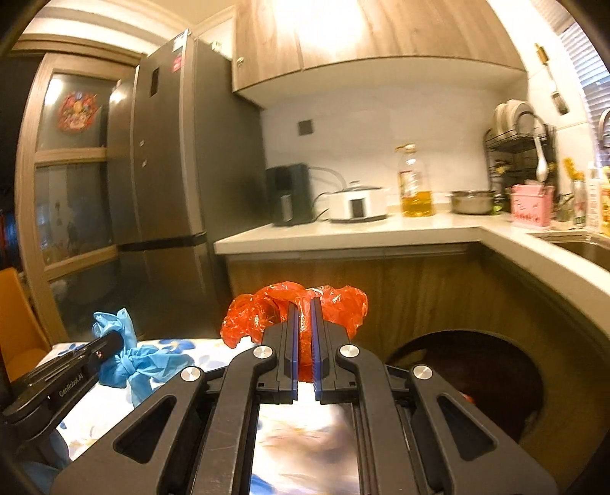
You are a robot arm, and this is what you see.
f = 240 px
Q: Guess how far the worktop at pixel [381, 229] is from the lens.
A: approximately 29 in
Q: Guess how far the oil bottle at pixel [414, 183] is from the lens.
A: approximately 37 in
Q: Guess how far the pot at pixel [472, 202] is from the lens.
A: approximately 34 in
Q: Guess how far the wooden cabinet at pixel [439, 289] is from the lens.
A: approximately 28 in
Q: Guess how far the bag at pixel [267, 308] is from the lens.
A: approximately 6 in
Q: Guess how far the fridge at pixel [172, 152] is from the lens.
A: approximately 29 in
